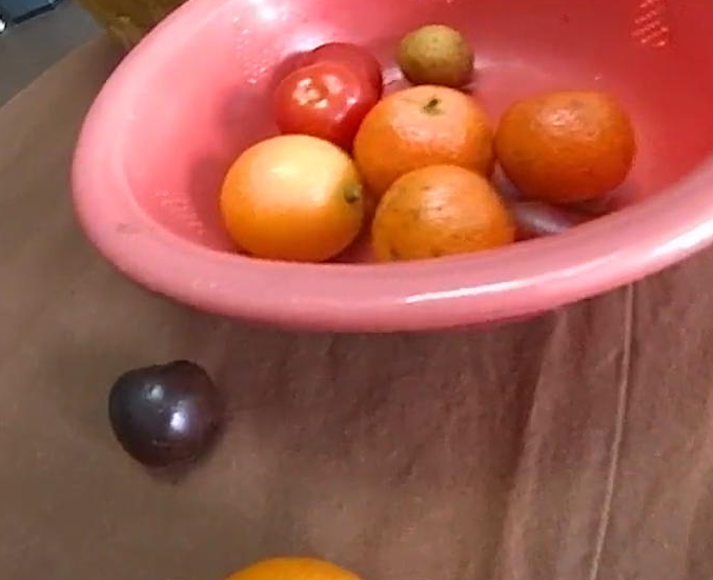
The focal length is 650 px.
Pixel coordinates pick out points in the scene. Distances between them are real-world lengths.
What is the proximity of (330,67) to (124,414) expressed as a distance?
118 millimetres

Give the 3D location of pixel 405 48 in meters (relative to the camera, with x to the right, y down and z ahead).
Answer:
(0.018, -0.086, 0.216)

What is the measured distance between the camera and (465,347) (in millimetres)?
163

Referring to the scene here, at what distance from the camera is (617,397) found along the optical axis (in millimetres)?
142

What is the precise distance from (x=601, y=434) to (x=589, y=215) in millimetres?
58

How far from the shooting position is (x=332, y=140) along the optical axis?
0.188 m

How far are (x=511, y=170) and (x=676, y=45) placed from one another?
73 millimetres

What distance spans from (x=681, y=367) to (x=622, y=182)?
50 mm

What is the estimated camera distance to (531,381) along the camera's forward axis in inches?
5.94

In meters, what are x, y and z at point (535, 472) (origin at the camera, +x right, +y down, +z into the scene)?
(0.041, 0.039, 0.136)

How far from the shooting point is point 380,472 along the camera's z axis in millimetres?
146

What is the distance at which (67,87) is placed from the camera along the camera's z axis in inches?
13.61

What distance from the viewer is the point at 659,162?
167mm

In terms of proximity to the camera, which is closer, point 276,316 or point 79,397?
point 276,316

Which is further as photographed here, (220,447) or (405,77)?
(405,77)

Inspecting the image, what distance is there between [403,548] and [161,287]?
7.6cm

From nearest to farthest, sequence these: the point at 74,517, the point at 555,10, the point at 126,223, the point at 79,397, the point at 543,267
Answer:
the point at 543,267
the point at 126,223
the point at 74,517
the point at 79,397
the point at 555,10

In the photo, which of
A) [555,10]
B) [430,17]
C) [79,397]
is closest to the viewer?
[79,397]

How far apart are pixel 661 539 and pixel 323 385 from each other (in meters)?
0.092

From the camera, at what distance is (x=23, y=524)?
16.3 centimetres

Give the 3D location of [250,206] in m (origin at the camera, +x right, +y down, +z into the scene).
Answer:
(-0.027, -0.022, 0.168)

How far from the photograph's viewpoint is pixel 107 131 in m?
0.172

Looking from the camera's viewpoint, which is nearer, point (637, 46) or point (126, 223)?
point (126, 223)
